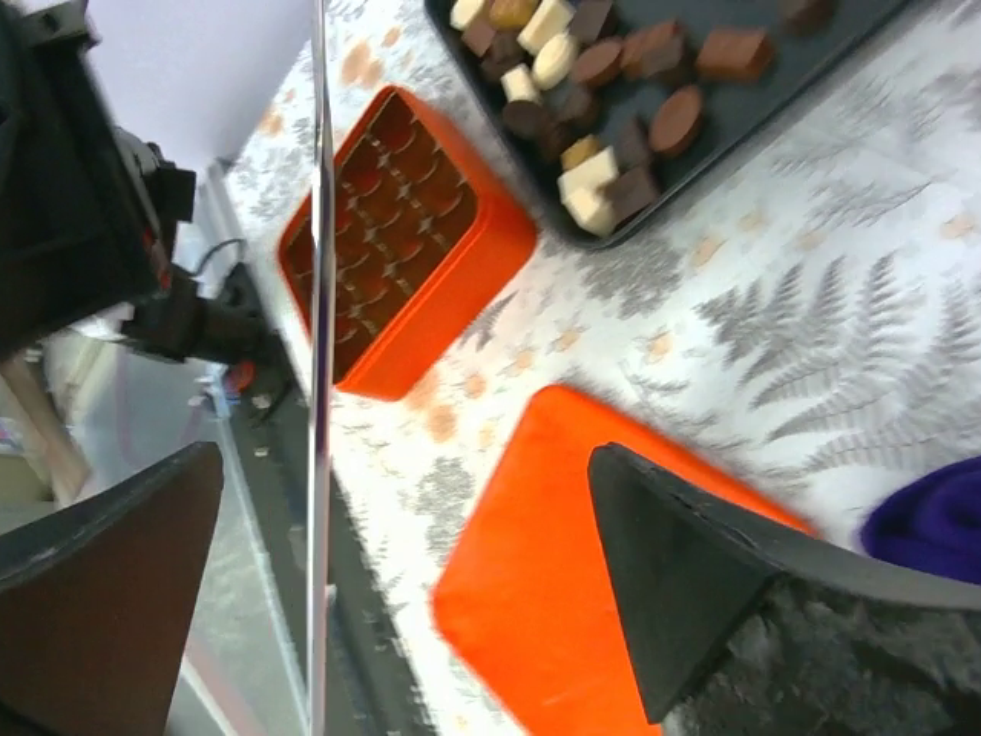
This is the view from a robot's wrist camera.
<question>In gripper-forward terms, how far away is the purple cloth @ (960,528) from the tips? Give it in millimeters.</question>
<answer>Something like 35mm.</answer>
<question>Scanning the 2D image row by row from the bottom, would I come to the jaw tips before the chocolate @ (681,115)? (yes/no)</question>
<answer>Yes.</answer>
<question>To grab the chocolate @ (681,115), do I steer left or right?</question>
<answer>Confirmed: right.</answer>
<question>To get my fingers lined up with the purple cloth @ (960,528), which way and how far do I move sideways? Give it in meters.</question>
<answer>It comes to 0.212m right.</answer>
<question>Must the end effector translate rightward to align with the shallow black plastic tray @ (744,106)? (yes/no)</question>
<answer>yes</answer>
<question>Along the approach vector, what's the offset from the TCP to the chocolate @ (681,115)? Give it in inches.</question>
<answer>Roughly 10.7in.</answer>
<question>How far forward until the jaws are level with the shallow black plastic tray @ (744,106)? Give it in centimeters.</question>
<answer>26.7cm.</answer>
